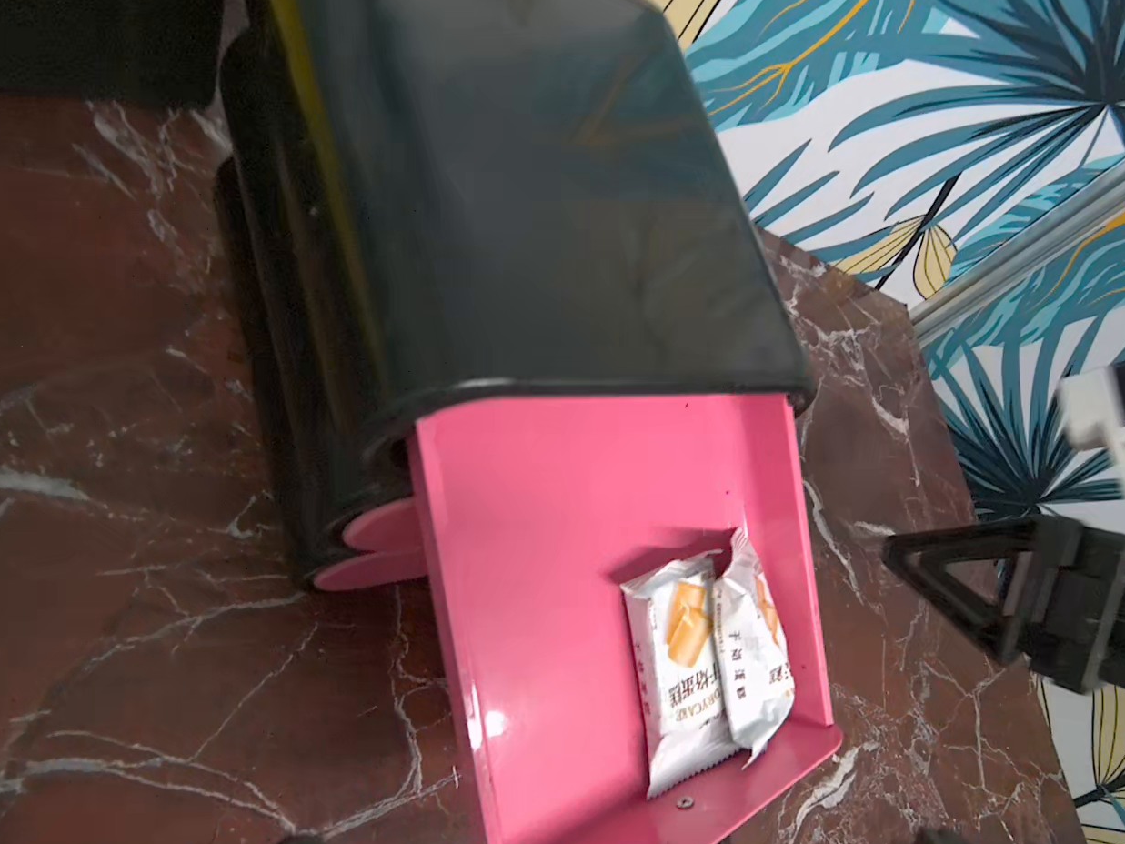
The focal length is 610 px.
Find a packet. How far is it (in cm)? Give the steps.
Location: (670, 595)
Opposite edges: (667, 564), (692, 773)
Apparent span = √((692 − 667)² + (773 − 564)²) = 210 px
Actual span ≈ 8.2 cm
Distance = focal length × actual span ÷ apparent span = 610 × 8.2 ÷ 210 = 23.8 cm
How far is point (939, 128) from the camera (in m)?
0.600
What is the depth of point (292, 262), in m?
0.221
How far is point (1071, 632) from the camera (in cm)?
26.1
